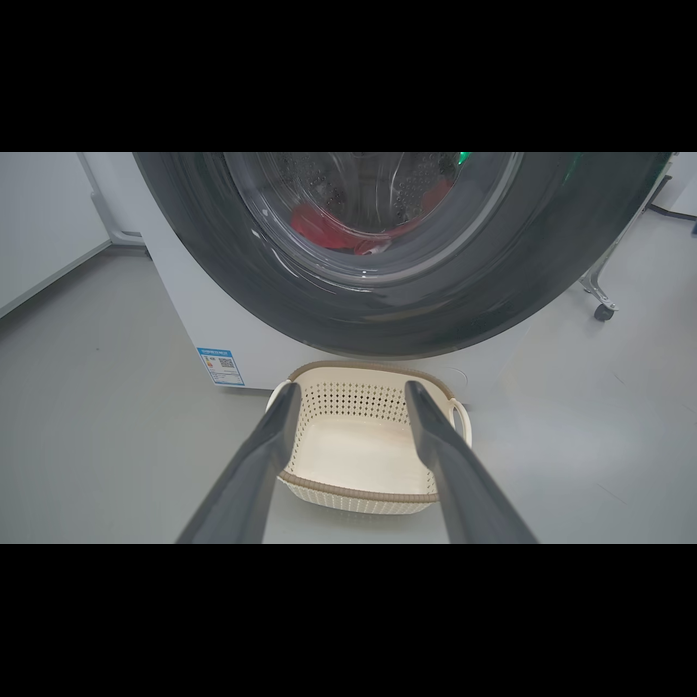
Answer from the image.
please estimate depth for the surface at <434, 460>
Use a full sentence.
In this image, the depth of the surface at <434, 460> is roughly 7.9 centimetres.

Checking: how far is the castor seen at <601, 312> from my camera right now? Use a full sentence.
Along the camera's viewing axis, the castor seen at <601, 312> is 86.8 centimetres out.

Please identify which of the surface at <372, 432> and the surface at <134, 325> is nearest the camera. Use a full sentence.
Of the surface at <372, 432> and the surface at <134, 325>, nearest the camera position is the surface at <372, 432>.

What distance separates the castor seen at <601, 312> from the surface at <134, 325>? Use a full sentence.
The castor seen at <601, 312> and the surface at <134, 325> are 145.5 centimetres apart.

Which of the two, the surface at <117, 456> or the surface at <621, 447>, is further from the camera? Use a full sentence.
In terms of distance to the camera, between the surface at <117, 456> and the surface at <621, 447> the larger belongs to the surface at <621, 447>.

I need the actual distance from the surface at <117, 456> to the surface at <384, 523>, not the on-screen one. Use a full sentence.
The straight-line distance between the surface at <117, 456> and the surface at <384, 523> is 48.8 centimetres.

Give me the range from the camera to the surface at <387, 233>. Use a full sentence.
Relative to the camera, the surface at <387, 233> sits at a depth of 36.9 centimetres.

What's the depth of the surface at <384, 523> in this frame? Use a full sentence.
The distance from the camera to the surface at <384, 523> is 41.9 centimetres.

